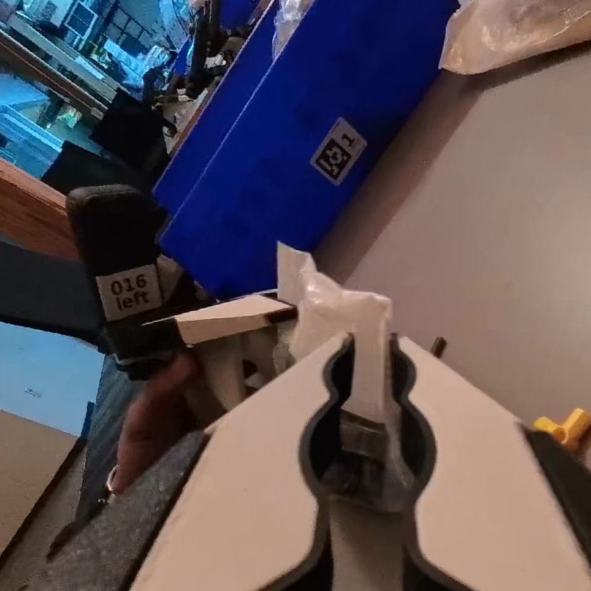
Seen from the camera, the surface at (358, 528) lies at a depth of 0.213 m.
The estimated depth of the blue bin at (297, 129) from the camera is 0.388 m.
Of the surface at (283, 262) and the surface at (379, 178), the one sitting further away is the surface at (379, 178).
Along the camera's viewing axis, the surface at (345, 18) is 0.371 m out.
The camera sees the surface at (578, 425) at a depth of 0.148 m.
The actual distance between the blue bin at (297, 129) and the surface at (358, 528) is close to 0.284 m.
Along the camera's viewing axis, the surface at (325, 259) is 0.405 m out.
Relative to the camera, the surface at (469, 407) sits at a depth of 0.095 m.
